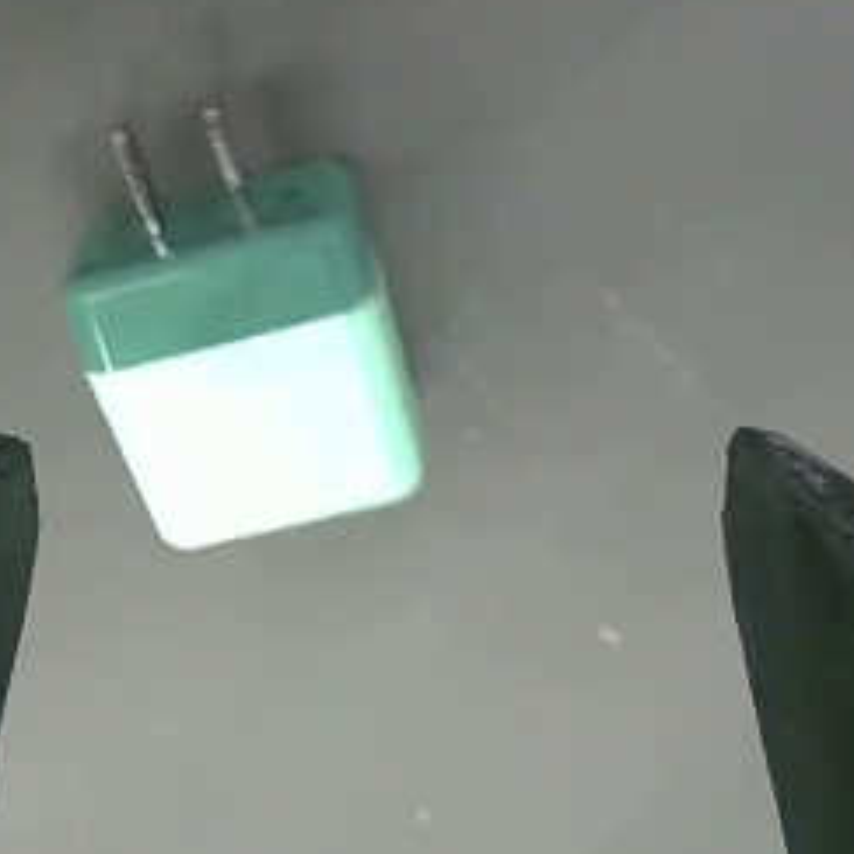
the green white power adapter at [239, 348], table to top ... 2.7 centimetres
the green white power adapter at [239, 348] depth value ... 18.2 centimetres
